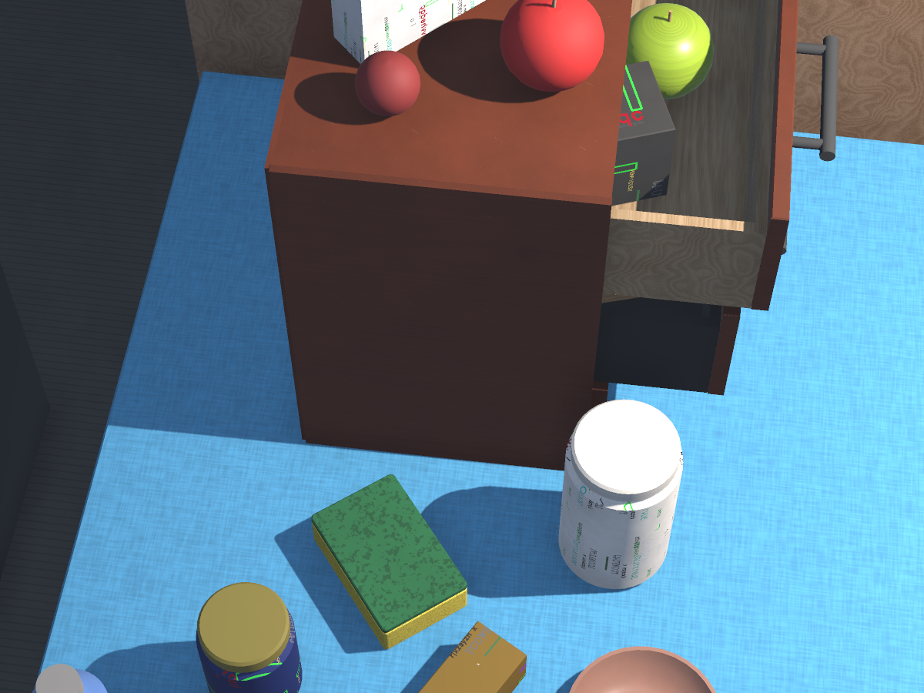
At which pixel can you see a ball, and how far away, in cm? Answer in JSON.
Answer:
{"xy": [387, 83], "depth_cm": 125.1}

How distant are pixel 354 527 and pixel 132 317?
3.348 ft

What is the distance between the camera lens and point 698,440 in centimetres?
155.3

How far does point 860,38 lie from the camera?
1.638 m

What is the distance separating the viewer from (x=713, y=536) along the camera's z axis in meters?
1.506

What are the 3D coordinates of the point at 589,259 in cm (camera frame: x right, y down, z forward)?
(8.5, -5.8, 129.7)

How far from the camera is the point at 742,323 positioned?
5.296ft

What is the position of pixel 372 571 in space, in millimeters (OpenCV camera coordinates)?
(-67, 168, 1450)

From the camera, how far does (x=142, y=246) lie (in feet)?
8.136

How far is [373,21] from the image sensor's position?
1.275m

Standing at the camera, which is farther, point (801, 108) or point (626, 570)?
point (801, 108)

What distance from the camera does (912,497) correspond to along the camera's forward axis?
60.03 inches

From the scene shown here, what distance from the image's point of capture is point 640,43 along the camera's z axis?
54.83 inches

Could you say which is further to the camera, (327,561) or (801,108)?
(801,108)

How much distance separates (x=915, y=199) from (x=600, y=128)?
1.654 ft

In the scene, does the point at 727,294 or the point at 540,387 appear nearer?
the point at 727,294

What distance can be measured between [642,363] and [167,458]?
15.55 inches

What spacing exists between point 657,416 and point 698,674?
194mm
